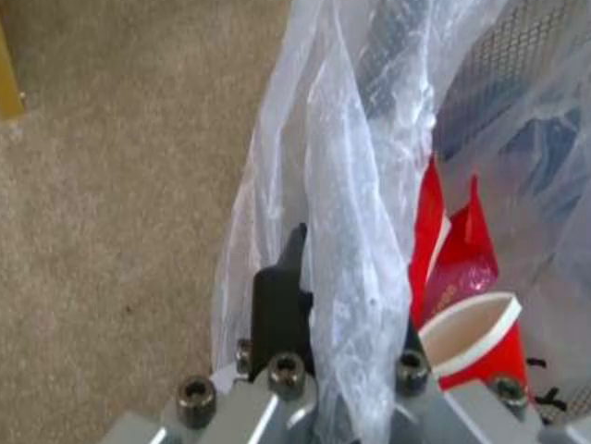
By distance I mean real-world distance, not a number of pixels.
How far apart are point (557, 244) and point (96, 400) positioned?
35.9cm

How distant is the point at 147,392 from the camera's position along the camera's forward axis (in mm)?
392

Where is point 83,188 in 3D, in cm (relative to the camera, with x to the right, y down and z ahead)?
(-22.0, -2.7, 45.5)

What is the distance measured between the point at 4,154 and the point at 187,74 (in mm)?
211

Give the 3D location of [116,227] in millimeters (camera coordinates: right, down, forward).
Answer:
(-183, 4, 447)

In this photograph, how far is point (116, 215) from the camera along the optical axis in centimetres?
45.2

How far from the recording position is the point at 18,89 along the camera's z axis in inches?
18.31

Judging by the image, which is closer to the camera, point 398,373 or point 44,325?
point 398,373

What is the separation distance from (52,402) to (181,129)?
255 mm

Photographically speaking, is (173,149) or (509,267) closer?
(509,267)

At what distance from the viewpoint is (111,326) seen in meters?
0.408

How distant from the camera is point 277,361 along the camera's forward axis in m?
0.098

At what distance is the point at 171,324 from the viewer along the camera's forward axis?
421 mm

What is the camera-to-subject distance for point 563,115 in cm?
19.7

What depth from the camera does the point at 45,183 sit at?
1.469 ft

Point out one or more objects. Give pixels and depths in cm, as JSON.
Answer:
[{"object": "cup", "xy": [479, 347], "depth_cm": 19.9}]

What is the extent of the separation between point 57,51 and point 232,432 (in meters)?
0.540

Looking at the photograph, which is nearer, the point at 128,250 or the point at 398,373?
the point at 398,373
